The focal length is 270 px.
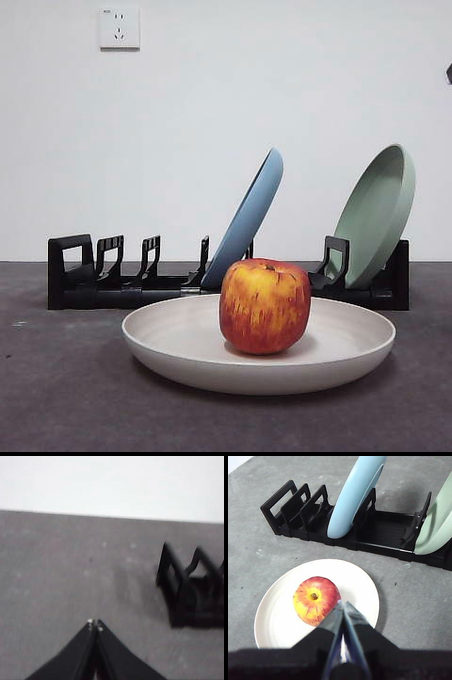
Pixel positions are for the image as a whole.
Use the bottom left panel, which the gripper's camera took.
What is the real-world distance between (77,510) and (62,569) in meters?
0.33

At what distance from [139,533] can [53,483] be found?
10.78 inches

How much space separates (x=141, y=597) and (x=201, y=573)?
0.513 ft

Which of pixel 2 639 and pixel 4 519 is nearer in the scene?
pixel 2 639

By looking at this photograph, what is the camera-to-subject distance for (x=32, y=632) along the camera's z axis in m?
0.35

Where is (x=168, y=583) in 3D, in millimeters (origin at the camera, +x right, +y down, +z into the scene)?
(87, 24, 431)

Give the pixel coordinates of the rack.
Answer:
(212, 584)

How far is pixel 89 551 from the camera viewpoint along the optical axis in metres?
0.58

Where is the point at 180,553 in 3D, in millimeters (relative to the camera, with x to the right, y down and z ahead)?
(147, -32, 611)

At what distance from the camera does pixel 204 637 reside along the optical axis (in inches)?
14.83

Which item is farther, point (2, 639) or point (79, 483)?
point (79, 483)

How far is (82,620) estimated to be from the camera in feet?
1.24

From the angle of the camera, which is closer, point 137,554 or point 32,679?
point 32,679

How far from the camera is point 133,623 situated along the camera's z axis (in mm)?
386

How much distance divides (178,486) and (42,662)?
627 millimetres

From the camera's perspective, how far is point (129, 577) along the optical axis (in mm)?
498

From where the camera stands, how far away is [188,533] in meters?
0.72

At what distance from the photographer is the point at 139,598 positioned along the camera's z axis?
1.444ft
